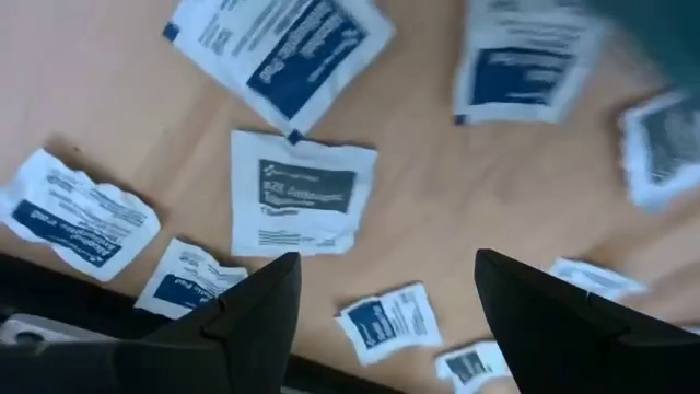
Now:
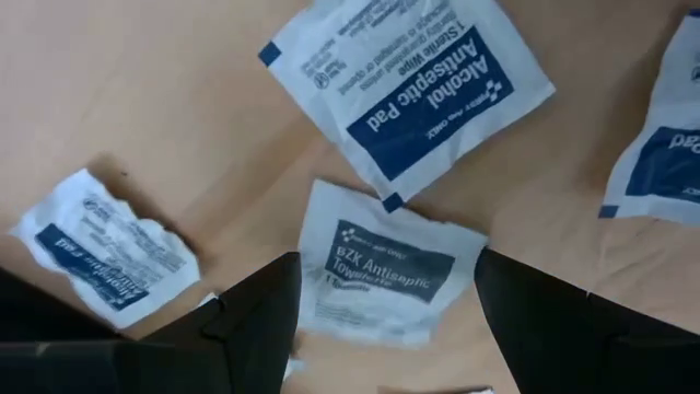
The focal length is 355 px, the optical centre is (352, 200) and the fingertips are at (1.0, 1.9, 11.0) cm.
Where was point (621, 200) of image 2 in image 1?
[466, 109]
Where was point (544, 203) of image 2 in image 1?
[412, 119]
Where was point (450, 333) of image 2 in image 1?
[370, 235]
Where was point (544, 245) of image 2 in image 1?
[423, 153]
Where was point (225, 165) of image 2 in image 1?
[159, 130]
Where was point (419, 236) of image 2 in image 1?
[324, 161]
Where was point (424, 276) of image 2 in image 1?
[337, 192]
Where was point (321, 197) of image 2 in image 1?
[239, 144]
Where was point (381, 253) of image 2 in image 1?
[298, 180]
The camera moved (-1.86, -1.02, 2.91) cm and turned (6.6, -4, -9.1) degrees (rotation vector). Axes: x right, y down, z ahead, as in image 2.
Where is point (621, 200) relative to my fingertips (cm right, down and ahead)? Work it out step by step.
In image 1: (466, 109)
Lens distortion: small
With the camera's turn undone = (466, 109) rotated by (-6.6, 4, 9.1) degrees = (501, 171)
Parallax in x = 501 - 621 = -120 px
Pixels from centre = 501 - 352 = 149 px
Depth = (focal length * move right - pixels from centre * move ahead) / parallax = (355 * (-1.86) - 149 * 2.91) / (-120) = (-660.3 - 433.59) / (-120) = -1093.89 / (-120) = 9.1 cm
Right of the camera = (x - centre x) * depth / focal length = (621 - 352) * 9.1 / 355 = 6.9 cm
Down from the camera = (y - centre y) * depth / focal length = (200 - 200) * 9.1 / 355 = 0.0 cm
From the fingertips = (right, down, depth) - fingertips = (6.9, 0.0, 9.1) - (1.0, 1.9, 11.0) = (5.9, -1.9, -1.9) cm
Is that point where the fingertips would close? no
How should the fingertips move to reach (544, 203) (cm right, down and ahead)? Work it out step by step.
In image 1: (412, 119)
Lens distortion: small
With the camera's turn undone = (412, 119) rotated by (-6.6, 4, 9.1) degrees = (445, 172)
Parallax in x = 445 - 544 = -99 px
Pixels from centre = 445 - 352 = 93 px
Depth = (focal length * move right - pixels from centre * move ahead) / parallax = (355 * (-1.86) - 93 * 2.91) / (-99) = (-660.3 - 270.63) / (-99) = -930.93 / (-99) = 9.4 cm
Right of the camera = (x - centre x) * depth / focal length = (544 - 352) * 9.4 / 355 = 5.1 cm
Down from the camera = (y - centre y) * depth / focal length = (203 - 200) * 9.4 / 355 = 0.1 cm
From the fingertips = (right, down, depth) - fingertips = (5.1, 0.1, 9.4) - (1.0, 1.9, 11.0) = (4.1, -1.8, -1.6) cm
Is that point where the fingertips would close? no
